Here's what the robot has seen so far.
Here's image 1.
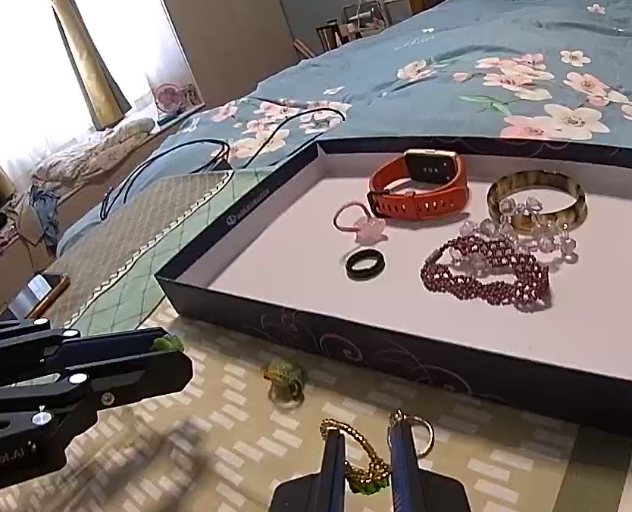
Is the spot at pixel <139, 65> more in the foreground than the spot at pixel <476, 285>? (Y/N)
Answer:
N
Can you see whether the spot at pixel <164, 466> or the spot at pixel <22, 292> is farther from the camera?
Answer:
The spot at pixel <22, 292>
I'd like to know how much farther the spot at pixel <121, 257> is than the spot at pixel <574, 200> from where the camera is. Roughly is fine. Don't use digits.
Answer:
Sixteen centimetres
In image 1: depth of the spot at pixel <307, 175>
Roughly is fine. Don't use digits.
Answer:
Thirty-eight centimetres
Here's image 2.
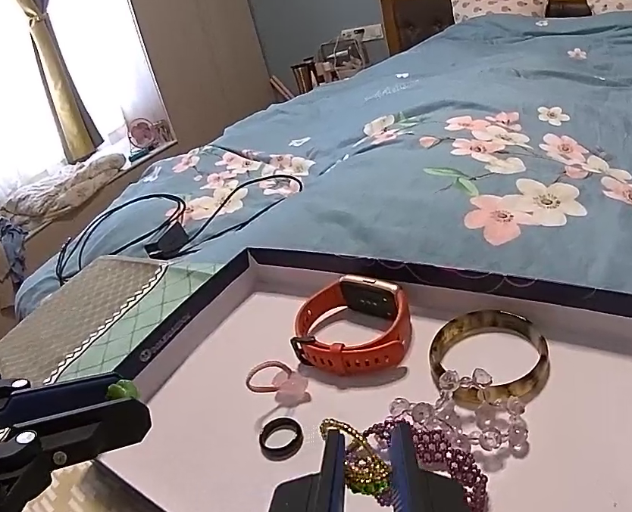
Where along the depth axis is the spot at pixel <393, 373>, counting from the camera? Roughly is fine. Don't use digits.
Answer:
Twenty-four centimetres
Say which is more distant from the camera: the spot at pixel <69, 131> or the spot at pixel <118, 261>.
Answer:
The spot at pixel <69, 131>
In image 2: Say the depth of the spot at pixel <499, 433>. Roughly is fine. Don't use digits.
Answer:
Eighteen centimetres
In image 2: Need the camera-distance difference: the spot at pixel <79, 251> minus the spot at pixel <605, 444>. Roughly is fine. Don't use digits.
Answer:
Seventy-seven centimetres
